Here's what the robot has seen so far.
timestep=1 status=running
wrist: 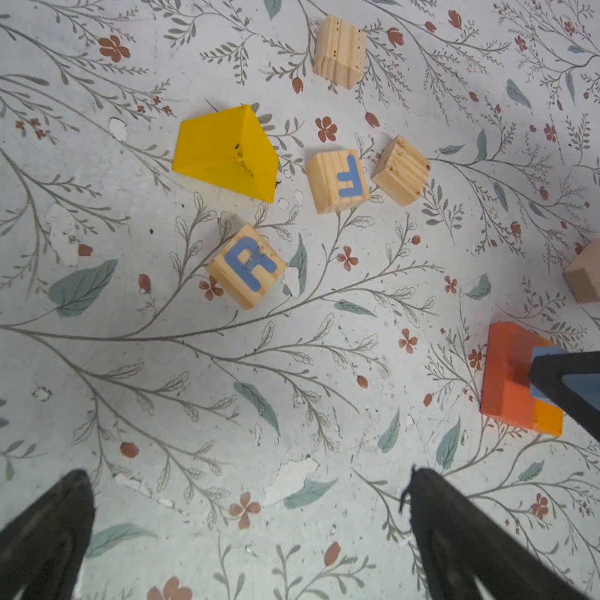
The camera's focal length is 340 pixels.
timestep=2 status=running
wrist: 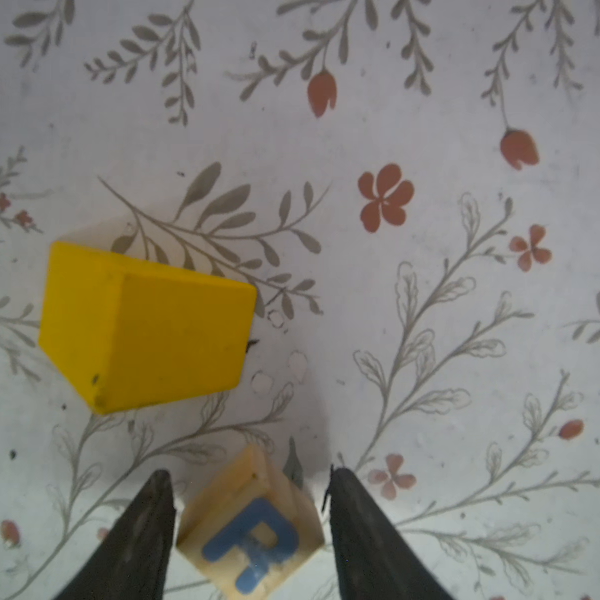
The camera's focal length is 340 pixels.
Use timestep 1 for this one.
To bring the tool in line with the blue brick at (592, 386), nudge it right.
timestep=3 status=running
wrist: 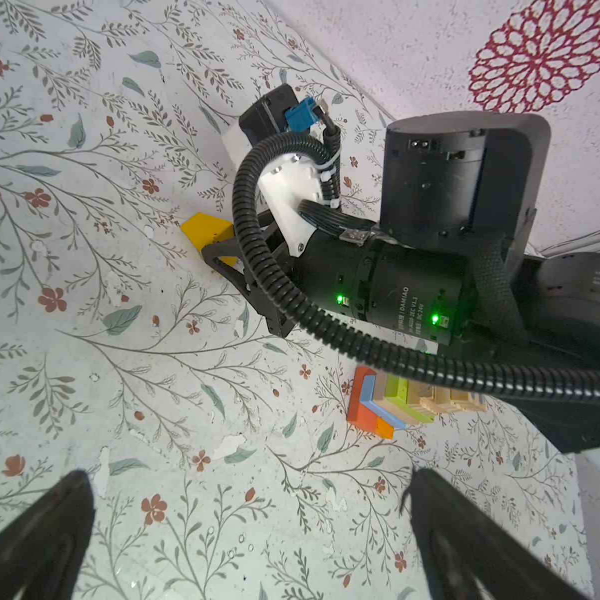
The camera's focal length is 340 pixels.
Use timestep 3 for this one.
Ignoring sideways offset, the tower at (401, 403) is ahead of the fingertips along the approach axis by 7 inches.
